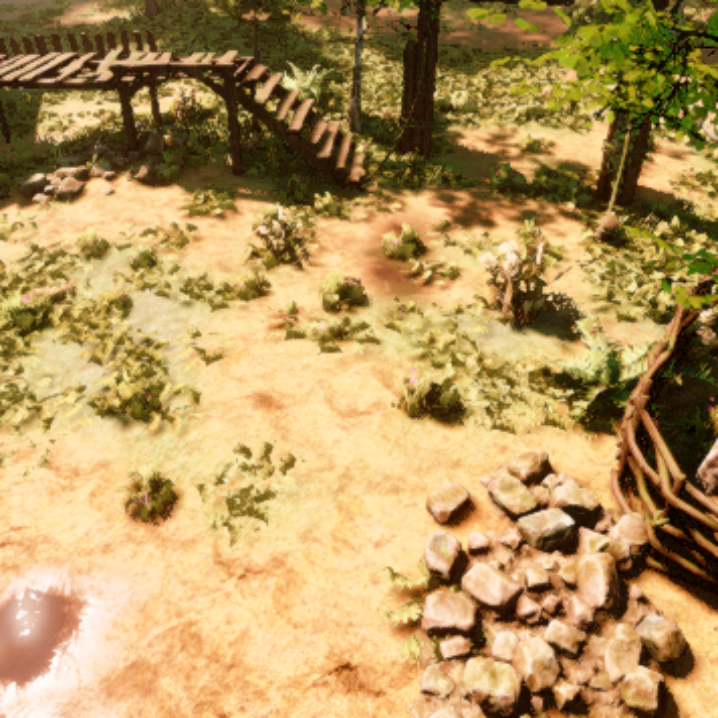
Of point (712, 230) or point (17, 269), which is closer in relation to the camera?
point (17, 269)

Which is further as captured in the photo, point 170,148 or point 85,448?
point 170,148

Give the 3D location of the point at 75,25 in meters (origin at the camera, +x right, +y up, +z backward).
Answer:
(-9.59, 11.28, -19.50)

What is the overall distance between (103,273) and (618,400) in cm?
702

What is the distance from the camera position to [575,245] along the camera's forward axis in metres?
10.5

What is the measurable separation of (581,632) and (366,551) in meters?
1.76

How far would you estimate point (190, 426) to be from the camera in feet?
23.3

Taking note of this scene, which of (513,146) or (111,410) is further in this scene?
(513,146)

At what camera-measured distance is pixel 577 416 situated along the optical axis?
7.24 m

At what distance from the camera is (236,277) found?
30.8 feet

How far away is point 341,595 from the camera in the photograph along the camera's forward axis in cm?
578

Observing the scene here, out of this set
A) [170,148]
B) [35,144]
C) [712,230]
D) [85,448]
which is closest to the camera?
[85,448]

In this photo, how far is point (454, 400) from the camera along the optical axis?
731cm

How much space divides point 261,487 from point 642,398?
3.58m

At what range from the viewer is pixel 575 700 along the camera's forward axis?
5153mm

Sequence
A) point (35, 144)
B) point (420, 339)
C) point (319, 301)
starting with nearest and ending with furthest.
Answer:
point (420, 339) < point (319, 301) < point (35, 144)

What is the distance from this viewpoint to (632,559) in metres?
6.05

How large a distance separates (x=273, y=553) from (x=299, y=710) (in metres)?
1.25

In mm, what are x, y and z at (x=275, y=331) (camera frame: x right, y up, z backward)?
(-1118, 402, -8442)

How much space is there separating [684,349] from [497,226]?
3.66 meters

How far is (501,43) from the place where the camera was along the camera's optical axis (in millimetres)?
20271

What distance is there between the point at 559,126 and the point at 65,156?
1028cm

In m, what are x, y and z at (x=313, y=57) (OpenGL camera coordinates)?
(-1.29, 8.69, -17.33)
